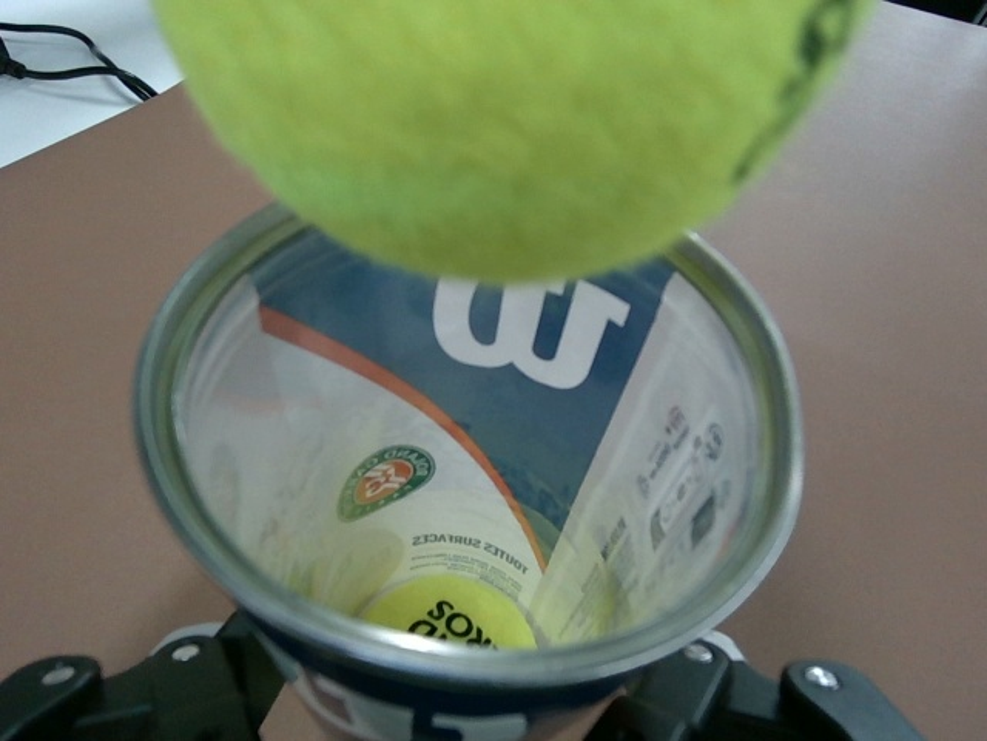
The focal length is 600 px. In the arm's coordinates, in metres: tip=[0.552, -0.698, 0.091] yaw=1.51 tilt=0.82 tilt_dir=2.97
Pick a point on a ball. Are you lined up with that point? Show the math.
Ball: pixel (509, 122)
Spot straight below the gripper: (460, 603)
Error right in the image ≈ -0.001 m
Error up in the image ≈ 0.002 m
Image right, in the arm's axes = (cos(yaw), sin(yaw)) = (cos(1.51), sin(1.51)) = (0.061, 0.998)
Image up, in the arm's axes = (-sin(yaw), cos(yaw)) = (-0.998, 0.061)
Move = error right × image right + error up × image up = -0.001 × (0.061, 0.998) + 0.002 × (-0.998, 0.061) = (-0.002, -0.001) m
Goal = tip + move = (0.552, -0.698) + (-0.002, -0.001) = (0.550, -0.699) m
Length of the move = √((-0.002)² + (-0.001)²) = 0.002 m
Lined up (within 0.02 m)? 0.002 < 0.02, so yes
